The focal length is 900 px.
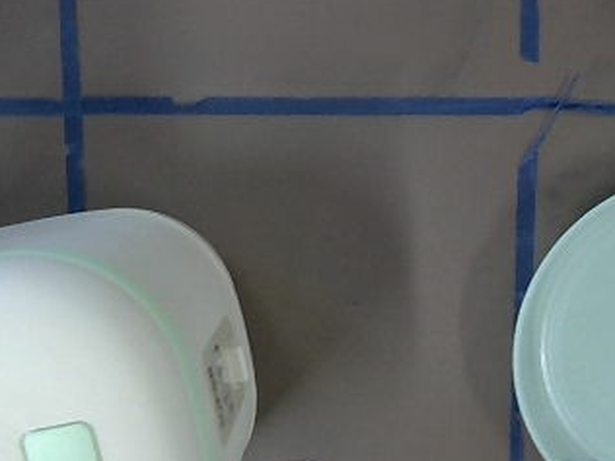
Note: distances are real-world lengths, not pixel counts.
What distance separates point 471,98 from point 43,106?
23.0 cm

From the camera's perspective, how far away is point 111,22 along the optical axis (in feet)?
1.581

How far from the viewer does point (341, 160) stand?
0.480m

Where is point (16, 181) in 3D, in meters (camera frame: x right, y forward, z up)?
(-0.158, 0.504, 0.027)

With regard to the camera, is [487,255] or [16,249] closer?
[16,249]

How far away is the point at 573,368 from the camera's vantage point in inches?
18.58

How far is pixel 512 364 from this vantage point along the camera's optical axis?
48.9 cm

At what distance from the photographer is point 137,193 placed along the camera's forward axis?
497mm

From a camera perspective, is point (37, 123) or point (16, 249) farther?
point (37, 123)

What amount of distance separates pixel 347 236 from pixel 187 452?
0.180 m

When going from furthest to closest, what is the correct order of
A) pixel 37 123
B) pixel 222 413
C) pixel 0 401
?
pixel 37 123 > pixel 222 413 > pixel 0 401

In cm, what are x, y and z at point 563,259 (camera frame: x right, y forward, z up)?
(13.2, 45.6, -1.5)

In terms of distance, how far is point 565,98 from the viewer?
0.460 metres

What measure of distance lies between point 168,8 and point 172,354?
0.697ft

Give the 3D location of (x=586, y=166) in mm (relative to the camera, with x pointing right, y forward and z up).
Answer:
(148, 465, 34)

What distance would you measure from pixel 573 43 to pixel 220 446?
265 millimetres

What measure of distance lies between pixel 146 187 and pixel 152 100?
48mm

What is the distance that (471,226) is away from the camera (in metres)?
0.478

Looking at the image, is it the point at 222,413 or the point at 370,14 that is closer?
the point at 222,413

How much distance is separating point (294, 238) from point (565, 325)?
151 millimetres

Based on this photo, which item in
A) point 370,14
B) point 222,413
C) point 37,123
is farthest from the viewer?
point 37,123

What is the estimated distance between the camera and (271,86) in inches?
18.79

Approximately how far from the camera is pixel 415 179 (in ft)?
1.566
